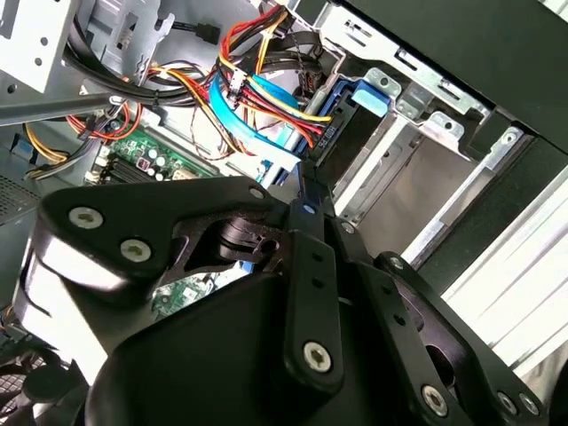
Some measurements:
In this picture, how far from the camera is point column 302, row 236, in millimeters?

101 mm.

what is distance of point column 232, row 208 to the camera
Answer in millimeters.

101 mm.

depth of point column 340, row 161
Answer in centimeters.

17.6 cm.

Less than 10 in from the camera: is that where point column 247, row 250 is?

Yep.

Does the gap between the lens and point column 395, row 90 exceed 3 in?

Yep.

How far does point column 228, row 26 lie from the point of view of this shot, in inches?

11.7 in.

